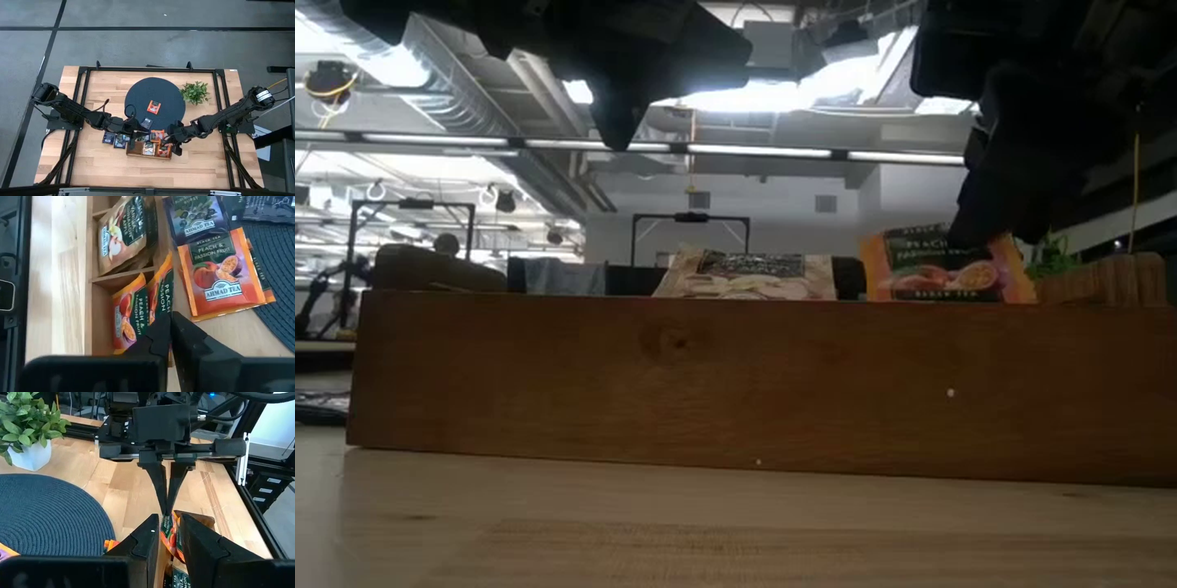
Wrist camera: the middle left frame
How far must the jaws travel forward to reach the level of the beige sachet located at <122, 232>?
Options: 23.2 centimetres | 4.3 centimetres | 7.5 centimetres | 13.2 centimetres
7.5 centimetres
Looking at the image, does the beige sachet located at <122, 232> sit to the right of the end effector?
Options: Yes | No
No
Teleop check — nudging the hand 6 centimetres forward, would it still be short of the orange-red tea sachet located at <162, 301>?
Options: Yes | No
No
